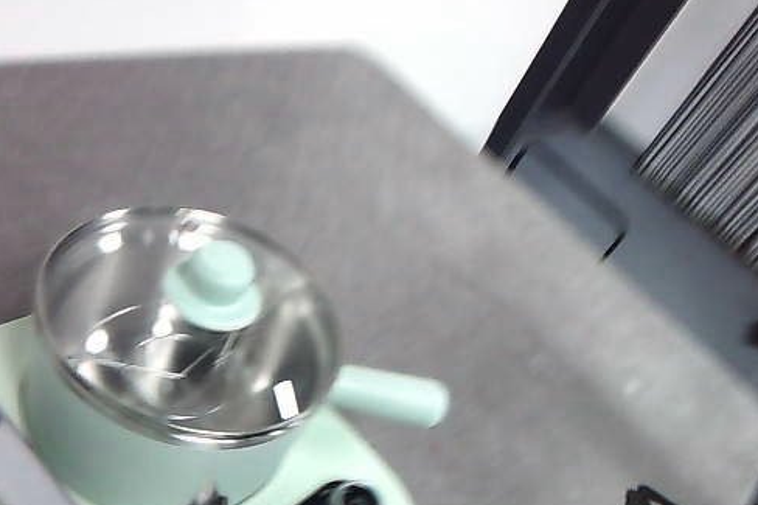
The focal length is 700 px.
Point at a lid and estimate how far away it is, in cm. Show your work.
Position in the image: (187, 327)
Edge pixels: (59, 244), (313, 406)
Apparent size = sqrt((313 - 59)^2 + (406 - 244)^2) = 301 px
True size ≈ 15.4 cm
Distance from the camera = focal length * true size / apparent size = 700 * 15.4 / 301 = 35.8 cm
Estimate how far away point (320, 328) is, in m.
0.416
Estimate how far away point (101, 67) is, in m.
0.707
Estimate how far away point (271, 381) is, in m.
0.388
